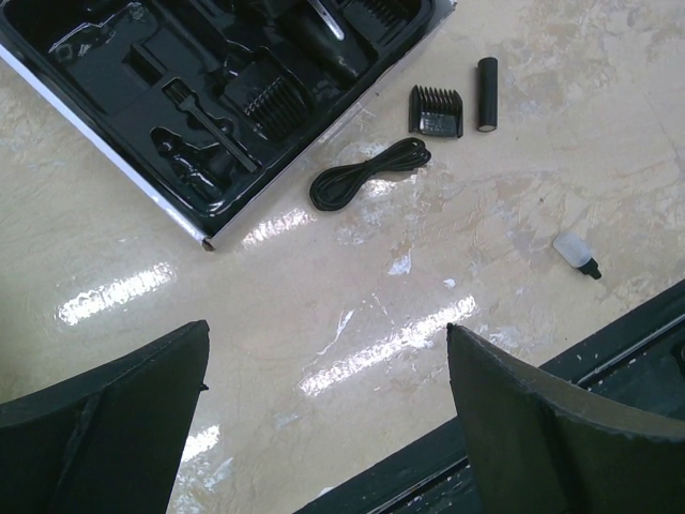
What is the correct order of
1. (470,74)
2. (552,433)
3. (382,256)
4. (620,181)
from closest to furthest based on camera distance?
(552,433), (382,256), (470,74), (620,181)

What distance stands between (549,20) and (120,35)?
40.0 cm

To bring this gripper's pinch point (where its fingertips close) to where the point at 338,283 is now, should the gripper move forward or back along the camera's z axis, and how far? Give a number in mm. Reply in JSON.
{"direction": "forward", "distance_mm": 204}

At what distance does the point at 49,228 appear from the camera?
12.17 inches

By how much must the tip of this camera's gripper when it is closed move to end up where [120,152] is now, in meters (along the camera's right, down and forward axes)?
(-0.140, -0.094, 0.120)

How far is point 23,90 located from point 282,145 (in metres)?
0.206

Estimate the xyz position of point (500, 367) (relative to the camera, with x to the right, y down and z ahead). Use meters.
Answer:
(0.036, 0.025, 0.099)

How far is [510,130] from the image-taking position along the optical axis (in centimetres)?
40.0

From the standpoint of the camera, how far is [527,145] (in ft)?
1.319

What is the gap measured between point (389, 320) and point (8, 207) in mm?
305

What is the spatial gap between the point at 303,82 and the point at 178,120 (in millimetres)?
93

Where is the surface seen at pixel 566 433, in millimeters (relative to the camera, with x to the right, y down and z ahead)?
(36, 28, 67)

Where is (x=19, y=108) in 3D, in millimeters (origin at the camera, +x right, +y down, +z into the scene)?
(-249, -114, 311)

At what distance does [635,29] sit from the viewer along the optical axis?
0.443 metres

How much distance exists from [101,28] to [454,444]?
44.4cm

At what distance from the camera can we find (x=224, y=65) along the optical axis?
302 mm

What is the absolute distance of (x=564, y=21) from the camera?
42.4cm

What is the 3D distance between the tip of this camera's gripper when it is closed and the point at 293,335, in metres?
0.200

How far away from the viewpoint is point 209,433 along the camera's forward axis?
0.322 meters

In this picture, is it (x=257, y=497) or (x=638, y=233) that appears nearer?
(x=257, y=497)

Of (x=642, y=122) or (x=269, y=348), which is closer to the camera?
(x=269, y=348)

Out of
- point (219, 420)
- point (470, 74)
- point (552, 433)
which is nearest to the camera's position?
point (552, 433)

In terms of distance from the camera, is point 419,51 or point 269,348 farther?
point 419,51

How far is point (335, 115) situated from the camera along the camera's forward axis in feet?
1.002

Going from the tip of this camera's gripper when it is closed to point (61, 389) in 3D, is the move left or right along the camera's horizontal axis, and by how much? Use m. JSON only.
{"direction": "left", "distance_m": 0.051}

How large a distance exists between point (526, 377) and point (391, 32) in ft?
1.019

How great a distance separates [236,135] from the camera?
0.291 m
